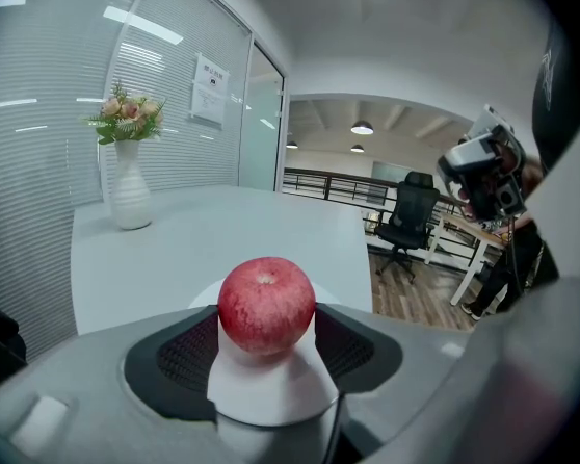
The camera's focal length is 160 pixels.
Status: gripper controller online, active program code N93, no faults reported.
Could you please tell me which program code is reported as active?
The active program code is N93.
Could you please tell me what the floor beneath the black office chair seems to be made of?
The floor seems to be made of wood or wood-look planks.
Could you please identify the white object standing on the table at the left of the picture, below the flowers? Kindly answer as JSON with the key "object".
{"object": "vase"}
Can you tell how far the spot at x=203, y=294 is from the camera?
5.5 inches.
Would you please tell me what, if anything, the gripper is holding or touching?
The gripper is holding a red apple between its two dark fingers.
